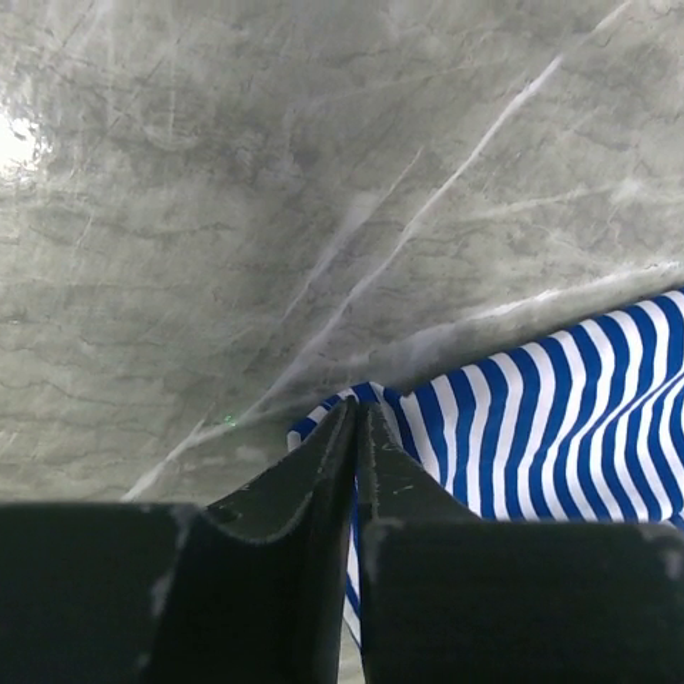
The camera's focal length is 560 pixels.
left/right distance from the fingertips to the striped cloth at <680, 409>
A: 11.0 cm right
B: 11.0 cm left
Answer: A
Give the along-axis distance from the fingertip plane to the striped cloth at <680, 409>.
A: 9.7 cm
B: 4.9 cm
C: 2.5 cm
D: 1.3 cm
Answer: C
